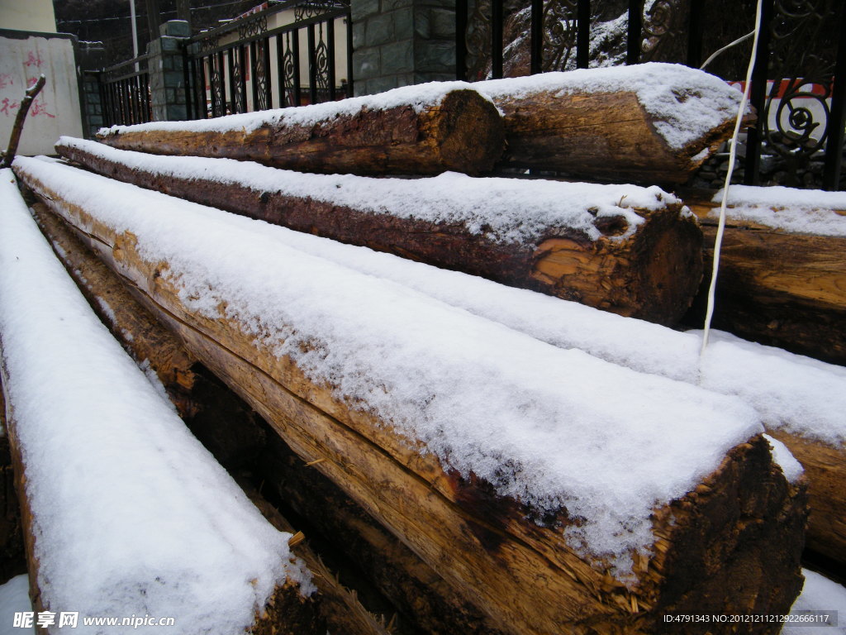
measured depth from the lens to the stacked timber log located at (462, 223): 2.27 metres
